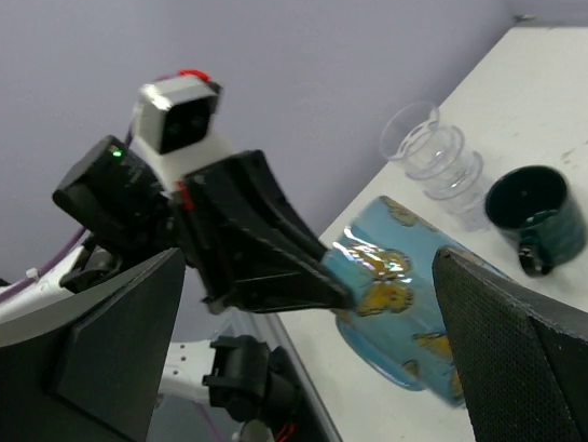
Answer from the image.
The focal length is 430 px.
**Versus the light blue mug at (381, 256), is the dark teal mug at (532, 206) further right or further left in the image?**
Right

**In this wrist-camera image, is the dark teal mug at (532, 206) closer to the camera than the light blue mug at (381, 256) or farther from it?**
Farther

